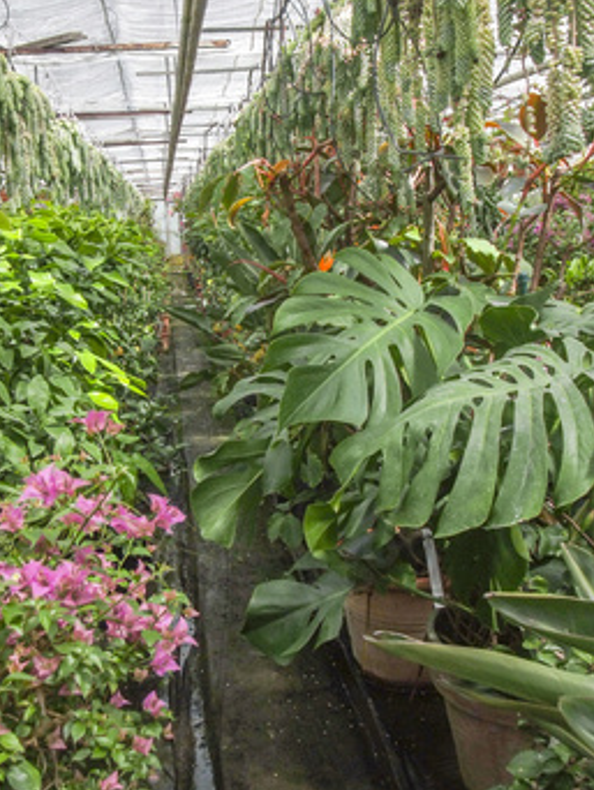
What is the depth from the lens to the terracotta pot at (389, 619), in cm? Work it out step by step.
Opposite edges: (388, 589), (388, 683)
Real span parallel to the image plane ≈ 23.8 cm
Span in pixels = 683 − 589 = 94 px
Focal length ≈ 820 px
Distance from the camera = focal length × real span ÷ span in pixels = 820 × 23.8 ÷ 94 = 207.6 cm
